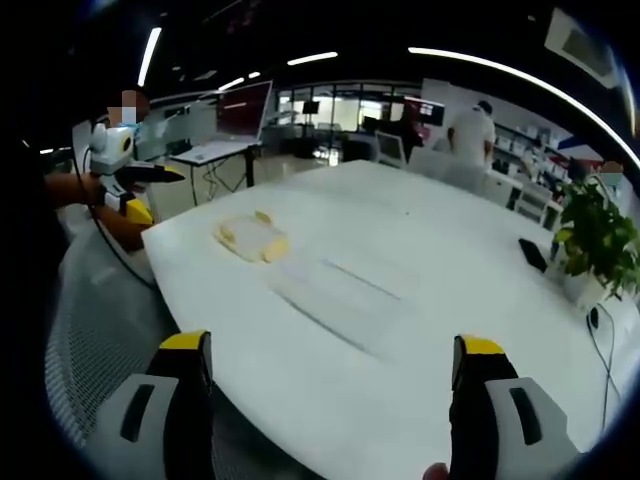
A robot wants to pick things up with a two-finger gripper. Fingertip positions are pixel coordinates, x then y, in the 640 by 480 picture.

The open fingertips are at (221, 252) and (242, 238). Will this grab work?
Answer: Yes

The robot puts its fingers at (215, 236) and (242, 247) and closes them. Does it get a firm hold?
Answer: Yes

